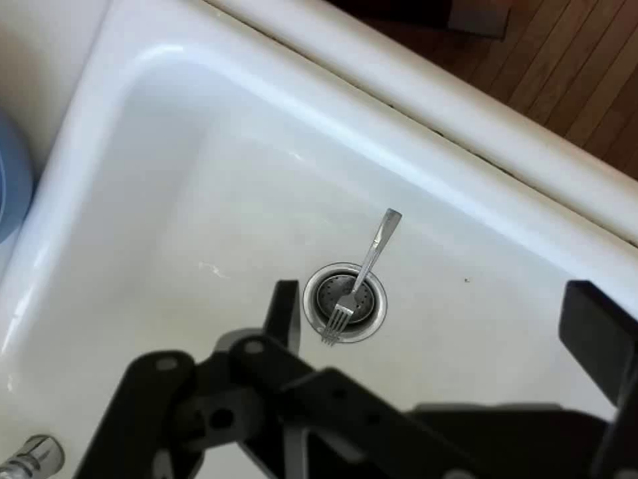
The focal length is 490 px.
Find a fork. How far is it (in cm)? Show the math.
Pixel: (347, 305)
Edges: (326, 343), (397, 211)
Apparent size = √((397 − 326)² + (343 − 211)²) = 150 px
Real size ≈ 20.6 cm
Distance = focal length × real size ÷ apparent size = 490 × 20.6 ÷ 150 = 67.3 cm
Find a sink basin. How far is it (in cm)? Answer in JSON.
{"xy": [232, 167], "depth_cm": 61.9}
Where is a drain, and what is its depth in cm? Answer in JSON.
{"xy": [332, 280], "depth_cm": 64.7}
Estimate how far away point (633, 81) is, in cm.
133.0
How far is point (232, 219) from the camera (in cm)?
63.8
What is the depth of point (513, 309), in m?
0.610
